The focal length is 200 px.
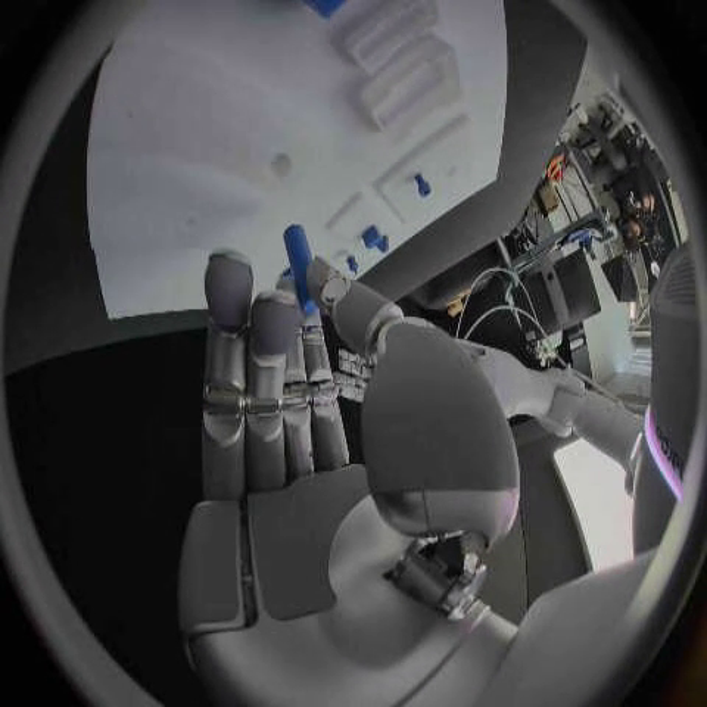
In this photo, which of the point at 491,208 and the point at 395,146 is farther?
the point at 491,208

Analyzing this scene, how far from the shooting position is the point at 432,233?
1.106 ft

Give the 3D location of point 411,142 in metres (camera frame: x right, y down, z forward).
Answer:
(0.059, -0.153, 0.135)

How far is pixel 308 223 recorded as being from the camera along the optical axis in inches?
7.42

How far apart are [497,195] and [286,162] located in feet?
1.224

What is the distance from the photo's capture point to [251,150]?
96 millimetres

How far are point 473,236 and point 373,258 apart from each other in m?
0.307

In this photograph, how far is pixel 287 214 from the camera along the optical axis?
165 mm

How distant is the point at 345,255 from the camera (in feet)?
0.933

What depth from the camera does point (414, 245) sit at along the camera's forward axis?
1.188 feet

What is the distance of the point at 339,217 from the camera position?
20.0 centimetres

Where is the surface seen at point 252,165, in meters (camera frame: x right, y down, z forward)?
(-0.066, -0.105, 0.106)

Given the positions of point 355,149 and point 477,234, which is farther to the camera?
point 477,234

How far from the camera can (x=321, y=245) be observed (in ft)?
0.773

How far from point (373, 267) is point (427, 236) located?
12.0 centimetres

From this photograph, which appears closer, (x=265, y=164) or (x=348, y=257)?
(x=265, y=164)

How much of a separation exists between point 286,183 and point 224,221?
0.059m
